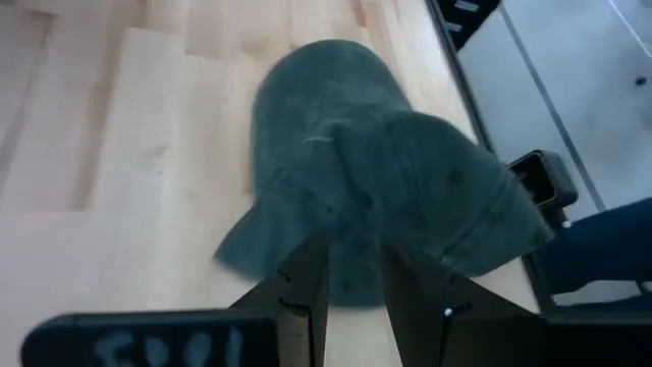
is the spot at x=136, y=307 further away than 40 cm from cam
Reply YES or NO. NO
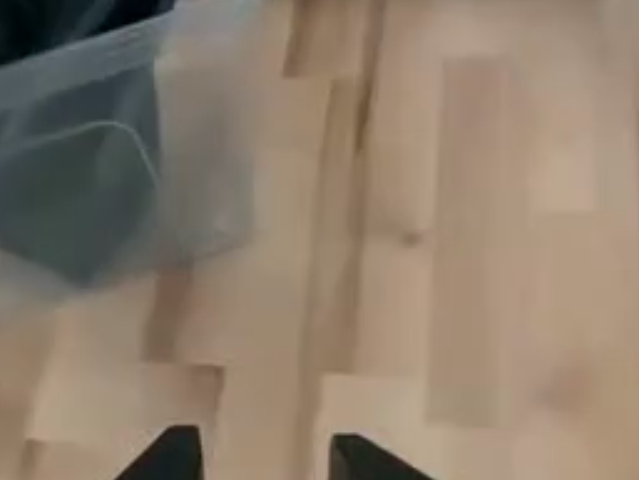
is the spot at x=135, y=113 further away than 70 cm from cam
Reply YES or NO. NO
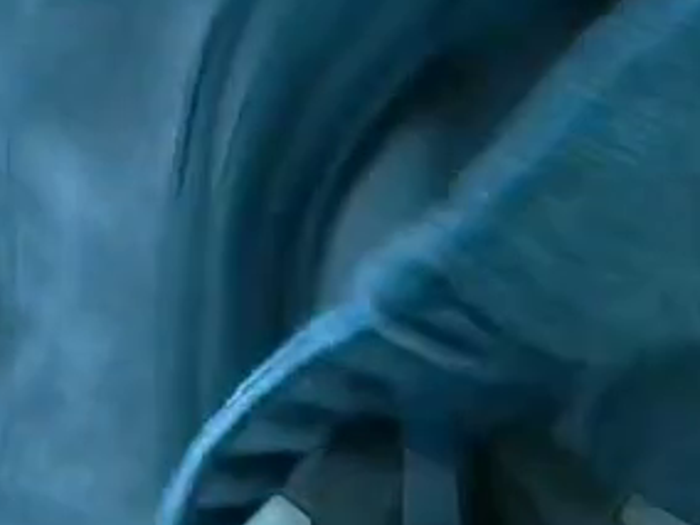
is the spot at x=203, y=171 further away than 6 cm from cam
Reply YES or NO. YES
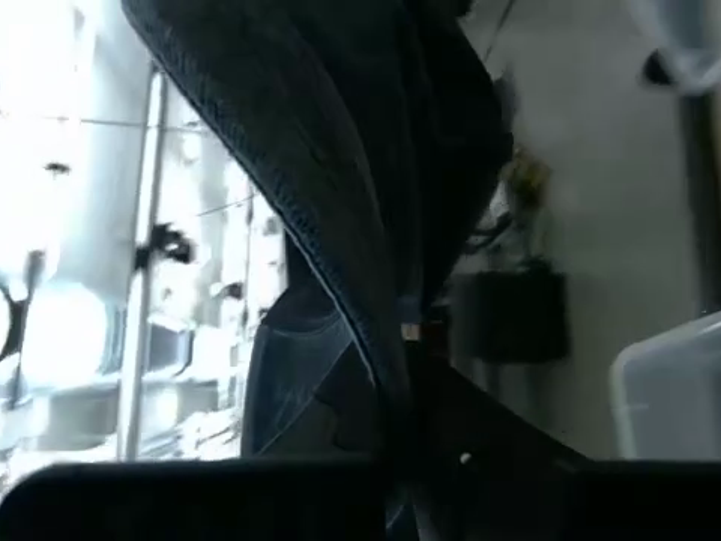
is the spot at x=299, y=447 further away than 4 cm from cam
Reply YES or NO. YES
